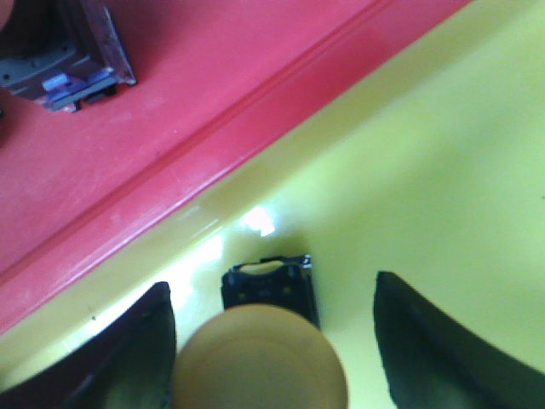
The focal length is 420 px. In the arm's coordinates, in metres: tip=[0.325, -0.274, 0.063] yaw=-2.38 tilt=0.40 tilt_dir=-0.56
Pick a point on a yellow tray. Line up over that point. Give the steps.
Yellow tray: pixel (413, 179)
Going straight down, the gripper lands at: (280, 309)
Offset right in the image ≈ 0.047 m
Offset up in the image ≈ 0.038 m
Image right, in the arm's axes = (cos(yaw), sin(yaw)) = (cos(-2.38), sin(-2.38)) = (-0.724, -0.690)
Image up, in the arm's axes = (-sin(yaw), cos(yaw)) = (0.690, -0.724)
Move = offset right * image right + offset up * image up = 0.047 * (-0.724, -0.690) + 0.038 * (0.690, -0.724) = (-0.008, -0.060) m
Goal = tip + move = (0.325, -0.274) + (-0.008, -0.060) = (0.317, -0.334) m
Length of the move = sqrt((-0.008)^2 + (-0.060)^2) = 0.061 m
Lined up before the move (within 0.02 m)? 0.061 >= 0.02, so no
